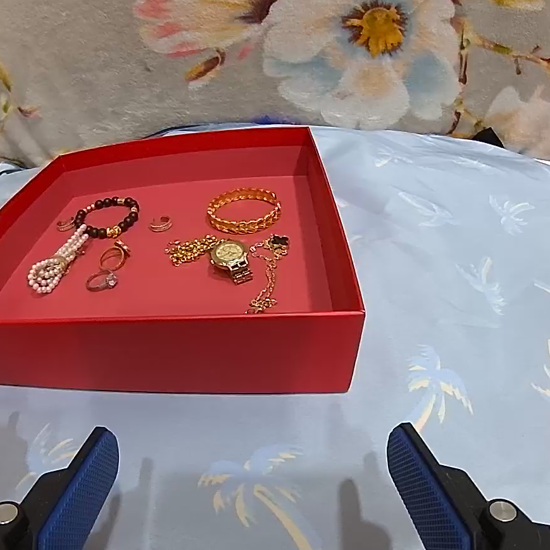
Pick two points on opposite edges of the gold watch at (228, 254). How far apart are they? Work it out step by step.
Actual span ≈ 3.0 cm
Edges: (215, 243), (252, 274)
Span in pixels = √((252 − 215)² + (274 − 243)²) = 48 px
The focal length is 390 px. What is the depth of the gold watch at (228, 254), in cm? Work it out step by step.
Depth = focal length × actual span ÷ span in pixels = 390 × 3.0 ÷ 48 = 24.4 cm
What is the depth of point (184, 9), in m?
0.315
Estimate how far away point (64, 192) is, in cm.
33.0
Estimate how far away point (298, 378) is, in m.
0.168
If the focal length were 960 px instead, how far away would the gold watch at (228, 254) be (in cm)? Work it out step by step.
Depth = focal length × actual span ÷ span in pixels = 960 × 3.0 ÷ 48 = 60.0 cm
